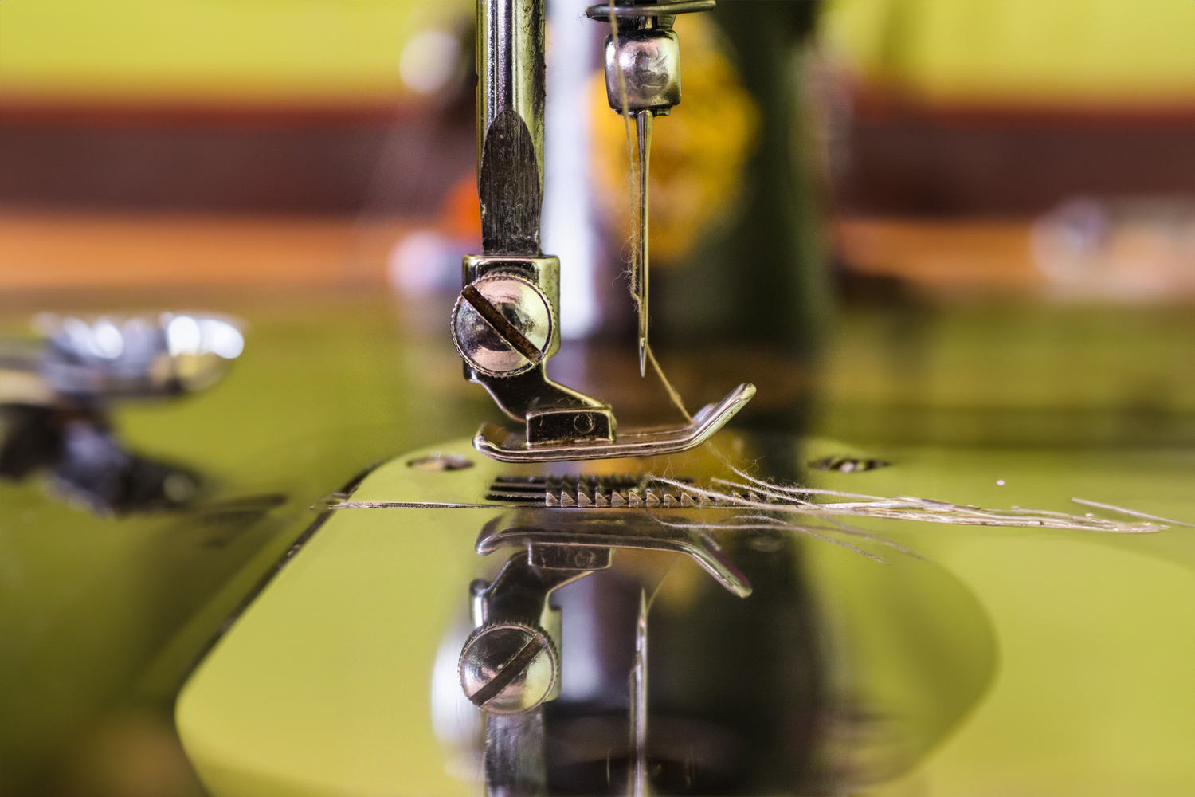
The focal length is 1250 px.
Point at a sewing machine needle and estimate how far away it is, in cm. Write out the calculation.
Pixel: (642, 236)
Edges: (642, 374), (644, 111)
Apparent span = √((644 − 642)² + (374 − 111)²) = 263 px
Actual span ≈ 2.7 cm
Distance from the camera = focal length × actual span / apparent span = 1250 × 2.7 / 263 = 12.8 cm
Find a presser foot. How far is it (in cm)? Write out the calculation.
Pixel: (617, 440)
Edges: (473, 447), (753, 394)
Apparent span = √((753 − 473)² + (447 − 394)²) = 285 px
Actual span ≈ 3.0 cm
Distance from the camera = focal length × actual span / apparent span = 1250 × 3.0 / 285 = 13.2 cm
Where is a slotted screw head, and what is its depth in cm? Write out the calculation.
Pixel: (502, 325)
Edges: (484, 276), (520, 373)
Apparent span = √((520 − 484)² + (373 − 276)²) = 103 px
Actual span ≈ 1.0 cm
Distance from the camera = focal length × actual span / apparent span = 1250 × 1.0 / 103 = 12.1 cm
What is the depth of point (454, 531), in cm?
12.6
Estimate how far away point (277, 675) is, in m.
0.102
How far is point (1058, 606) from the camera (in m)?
0.113
